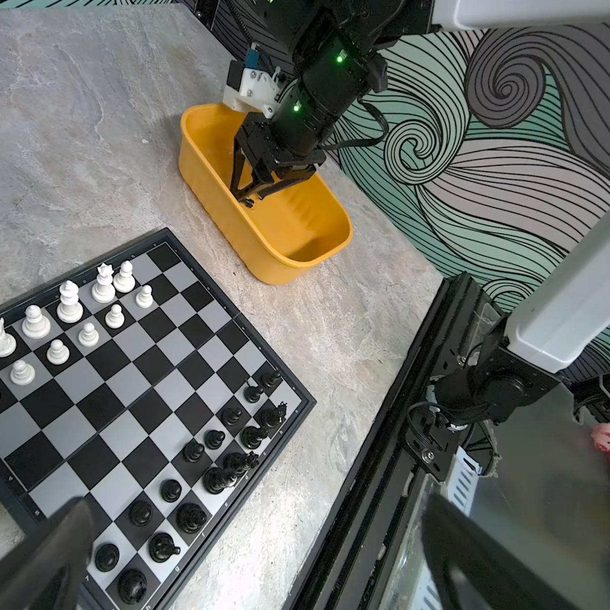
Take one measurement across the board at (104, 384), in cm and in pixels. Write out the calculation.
Actual size ~ 24.9 cm
Edge pixels: (30, 292), (222, 530)
Apparent size = sqrt((222 - 30)**2 + (530 - 292)**2) = 306 px
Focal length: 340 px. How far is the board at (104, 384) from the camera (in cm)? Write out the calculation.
Depth = focal length * actual size / apparent size = 340 * 24.9 / 306 = 27.7 cm
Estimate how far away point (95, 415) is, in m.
0.279
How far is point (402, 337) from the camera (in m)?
0.515
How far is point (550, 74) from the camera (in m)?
0.486
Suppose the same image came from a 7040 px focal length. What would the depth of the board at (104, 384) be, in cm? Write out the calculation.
Depth = focal length * actual size / apparent size = 7040 * 24.9 / 306 = 572.9 cm
